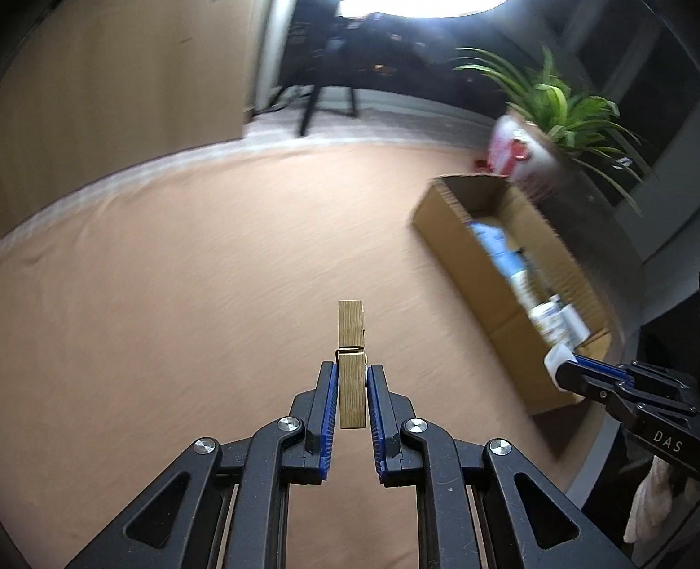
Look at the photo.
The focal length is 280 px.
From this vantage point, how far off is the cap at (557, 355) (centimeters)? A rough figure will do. 14 centimeters.
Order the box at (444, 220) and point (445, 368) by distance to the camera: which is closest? Point (445, 368).
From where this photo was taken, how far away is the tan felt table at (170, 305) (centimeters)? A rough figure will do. 19 centimeters.
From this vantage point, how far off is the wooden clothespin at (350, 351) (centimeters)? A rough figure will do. 12 centimeters.
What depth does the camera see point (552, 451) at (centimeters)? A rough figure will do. 20 centimeters.
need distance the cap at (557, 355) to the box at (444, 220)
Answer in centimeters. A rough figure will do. 17 centimeters.
